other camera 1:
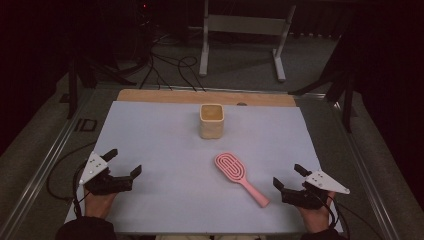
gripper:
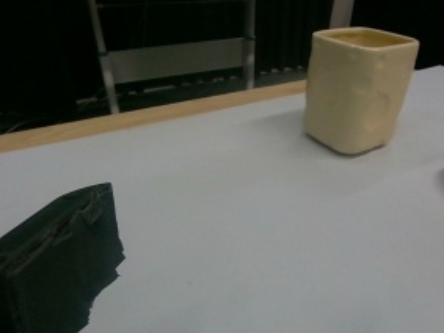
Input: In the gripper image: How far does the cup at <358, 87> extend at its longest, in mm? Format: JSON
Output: {"estimate_mm": 142}
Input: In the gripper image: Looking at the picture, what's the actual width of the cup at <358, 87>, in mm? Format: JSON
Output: {"estimate_mm": 98}
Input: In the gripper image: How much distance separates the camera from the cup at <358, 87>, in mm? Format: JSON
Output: {"estimate_mm": 313}
